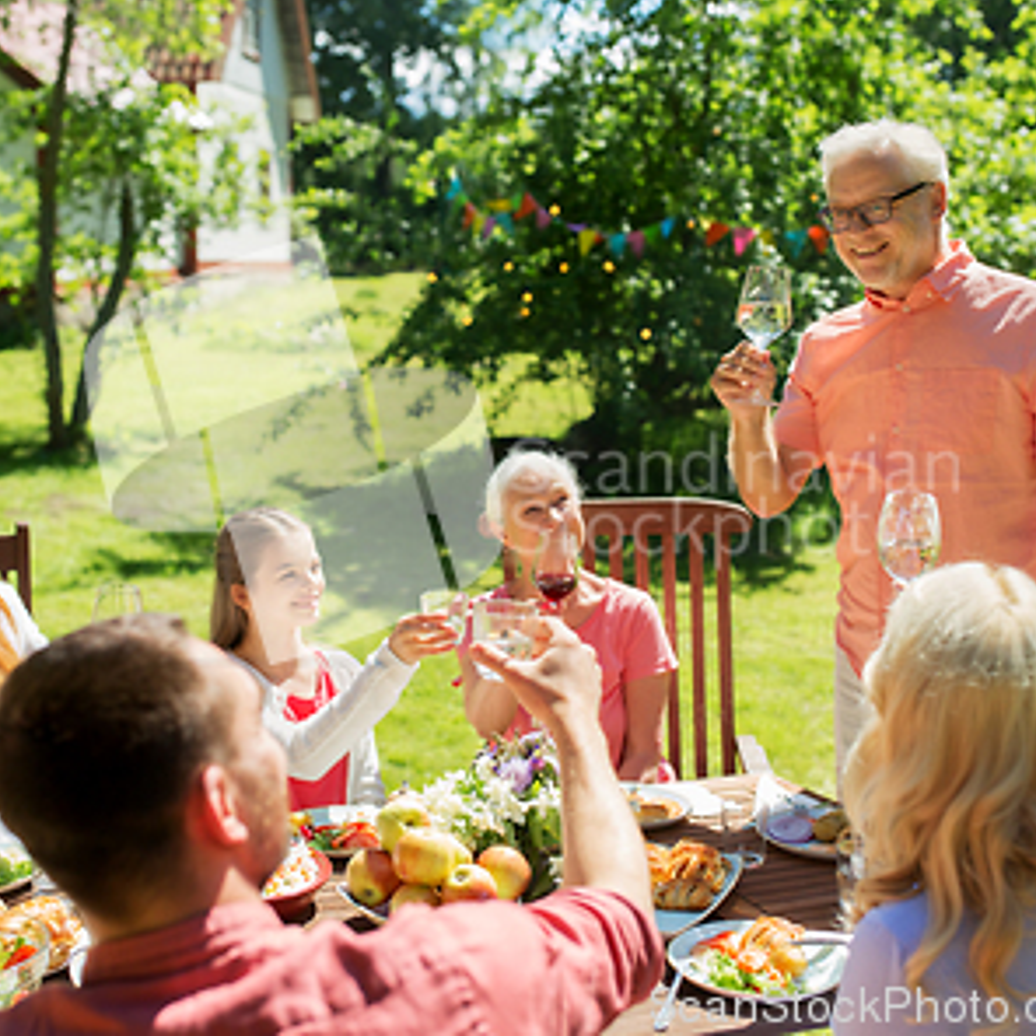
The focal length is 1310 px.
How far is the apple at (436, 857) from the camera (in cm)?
209.2
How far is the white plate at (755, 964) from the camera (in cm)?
197.6
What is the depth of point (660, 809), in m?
2.616
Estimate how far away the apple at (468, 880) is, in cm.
206.2
